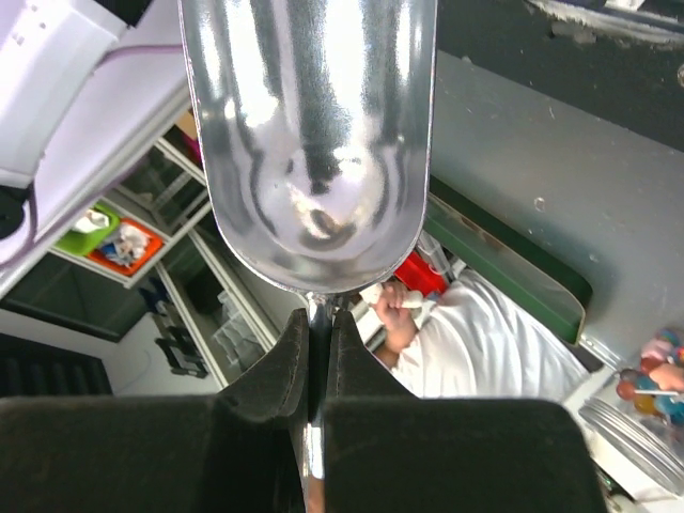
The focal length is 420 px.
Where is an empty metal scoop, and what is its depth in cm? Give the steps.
Location: (310, 139)
Edges: (215, 210), (423, 210)
Apparent span = 423 - 215 = 208 px
Actual span ≈ 5.7 cm
Depth = focal length · actual span / apparent span = 420 · 5.7 / 208 = 11.5 cm
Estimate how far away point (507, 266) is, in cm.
57.1
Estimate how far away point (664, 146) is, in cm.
20.6
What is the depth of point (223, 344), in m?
2.41
